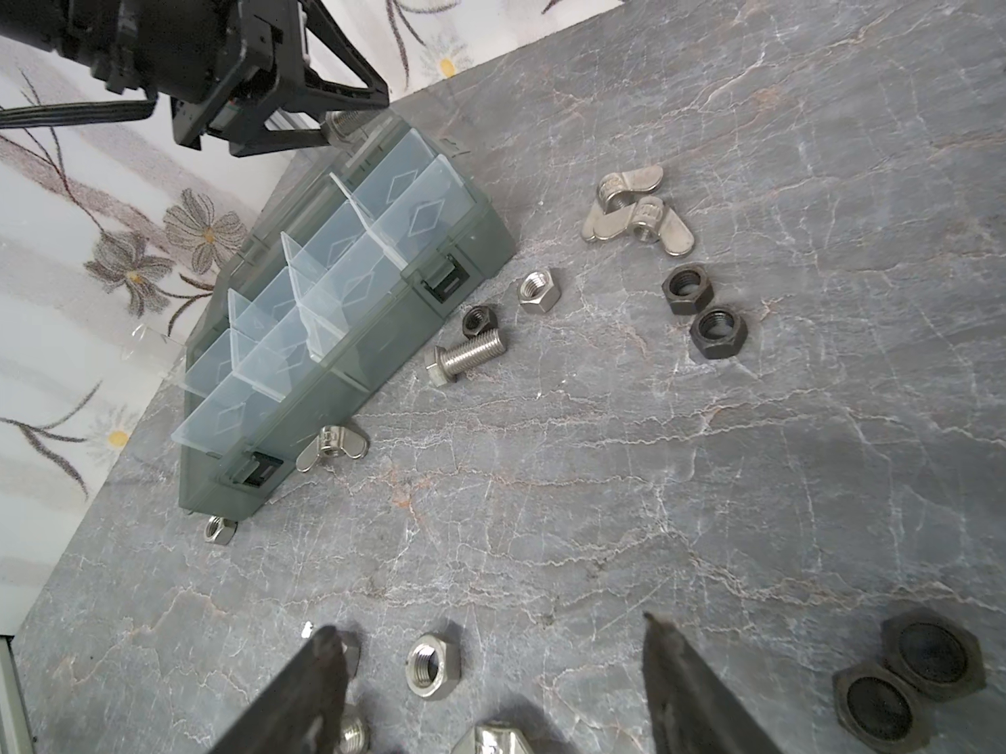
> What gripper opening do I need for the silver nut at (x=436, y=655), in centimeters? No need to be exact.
roughly 3 centimeters
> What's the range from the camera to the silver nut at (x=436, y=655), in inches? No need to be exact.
Depth: 9 inches.
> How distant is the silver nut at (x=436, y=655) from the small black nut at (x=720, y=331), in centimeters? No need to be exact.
Approximately 20 centimeters.
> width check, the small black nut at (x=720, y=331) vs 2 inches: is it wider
no
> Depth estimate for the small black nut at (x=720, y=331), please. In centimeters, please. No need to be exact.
It's 22 centimeters away.
